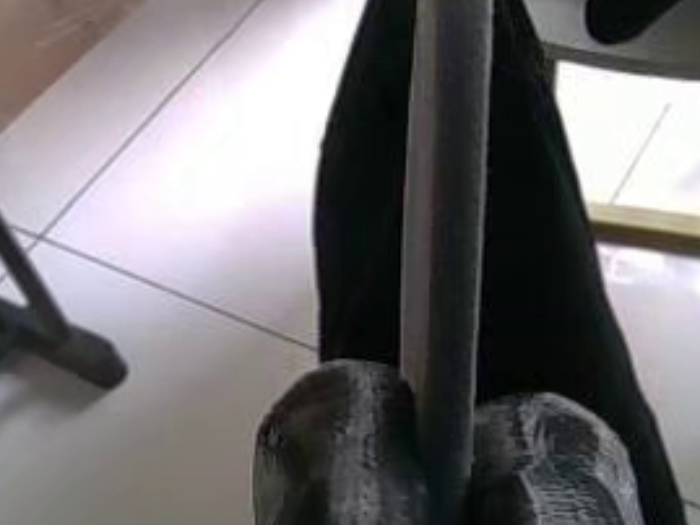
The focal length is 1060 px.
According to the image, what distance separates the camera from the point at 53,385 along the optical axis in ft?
3.179

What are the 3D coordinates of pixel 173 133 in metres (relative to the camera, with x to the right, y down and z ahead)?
(-0.198, -0.141, 1.170)

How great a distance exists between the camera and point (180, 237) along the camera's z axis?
1064 mm

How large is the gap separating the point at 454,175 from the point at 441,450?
0.024 meters

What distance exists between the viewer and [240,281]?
39.89 inches

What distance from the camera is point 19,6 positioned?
1158 mm

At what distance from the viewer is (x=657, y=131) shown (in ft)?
3.764

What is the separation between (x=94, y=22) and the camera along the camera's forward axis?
4.157 ft

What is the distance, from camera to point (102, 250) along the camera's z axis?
107.4 cm

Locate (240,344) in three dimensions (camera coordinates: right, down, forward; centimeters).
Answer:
(-10.3, 7.7, 96.4)

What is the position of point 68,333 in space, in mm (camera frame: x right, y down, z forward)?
(-258, 67, 949)

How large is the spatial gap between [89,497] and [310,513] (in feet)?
2.848

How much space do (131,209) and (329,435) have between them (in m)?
1.053

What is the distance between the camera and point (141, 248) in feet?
3.500

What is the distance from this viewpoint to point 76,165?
1.167 m
